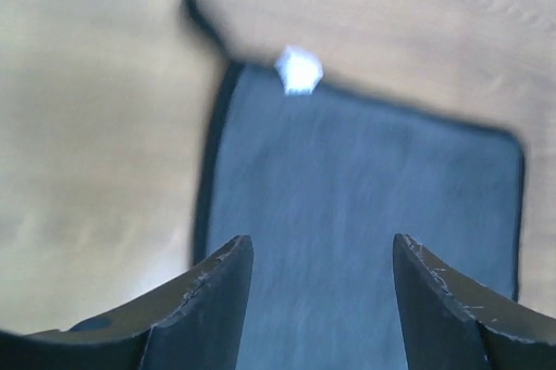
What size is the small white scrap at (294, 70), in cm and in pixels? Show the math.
True size ≈ 3.1 cm
Edges: (279, 60), (316, 84)
Size in the image = √((316 - 279)² + (84 - 60)²) = 44 px
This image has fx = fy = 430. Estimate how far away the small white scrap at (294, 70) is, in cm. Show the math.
Distance = focal length · true size / size in the image = 430 · 3.1 / 44 = 30.3 cm
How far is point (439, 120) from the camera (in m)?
0.351
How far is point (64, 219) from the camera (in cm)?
23.2
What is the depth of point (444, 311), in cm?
9.1
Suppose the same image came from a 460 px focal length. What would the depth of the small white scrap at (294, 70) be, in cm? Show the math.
Distance = focal length · true size / size in the image = 460 · 3.1 / 44 = 32.4 cm
